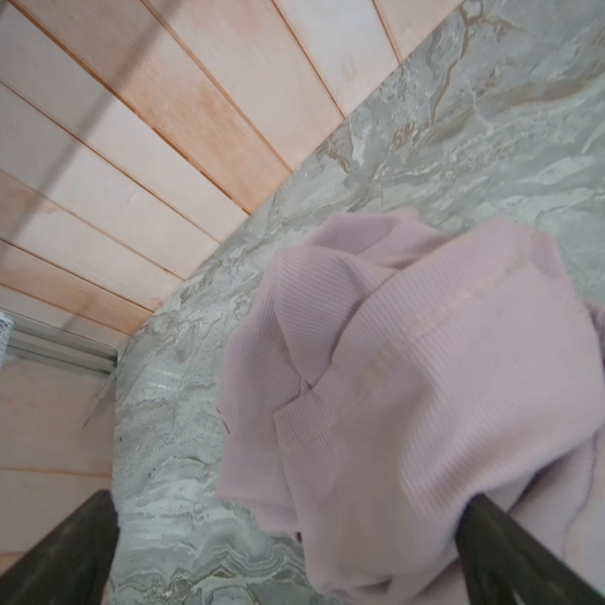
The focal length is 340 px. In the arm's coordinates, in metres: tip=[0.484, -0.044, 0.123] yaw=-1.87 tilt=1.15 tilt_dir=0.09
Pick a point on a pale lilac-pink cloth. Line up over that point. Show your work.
Pale lilac-pink cloth: pixel (428, 376)
Where the gripper would land: (419, 516)
Gap right in the picture ≈ 0.043 m
Gap up in the picture ≈ 0.029 m
Picture right, in the arm's axes = (cos(yaw), sin(yaw)) = (cos(-1.87), sin(-1.87)) = (-0.295, -0.956)
Picture up, in the arm's axes = (-sin(yaw), cos(yaw)) = (0.956, -0.295)
Move = gap right × picture right + gap up × picture up = 0.043 × (-0.295, -0.956) + 0.029 × (0.956, -0.295) = (0.015, -0.050) m
Target = tip + move = (0.484, -0.044) + (0.015, -0.050) = (0.499, -0.094) m
Distance to move = √(0.015² + (-0.050)²) = 0.052 m
Lined up before the move (within 0.02 m)? 0.052 ≥ 0.02, so no
